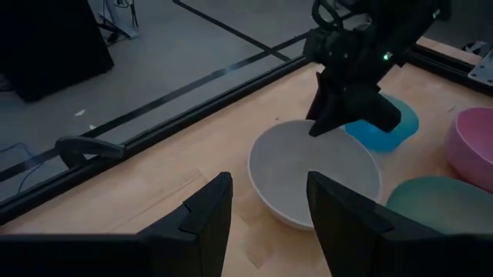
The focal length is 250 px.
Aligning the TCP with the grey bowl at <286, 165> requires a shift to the right.
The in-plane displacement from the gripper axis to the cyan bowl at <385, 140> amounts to 22.4 centimetres to the right and 8.9 centimetres down.
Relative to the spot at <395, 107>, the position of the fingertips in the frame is lower.
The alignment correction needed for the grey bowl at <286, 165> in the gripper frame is 4.8 centimetres to the right and 11.2 centimetres down.
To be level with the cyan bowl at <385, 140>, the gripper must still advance 30.5 centimetres.
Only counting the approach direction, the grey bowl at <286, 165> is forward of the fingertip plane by 25.4 centimetres.
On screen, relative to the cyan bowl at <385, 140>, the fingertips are lower.
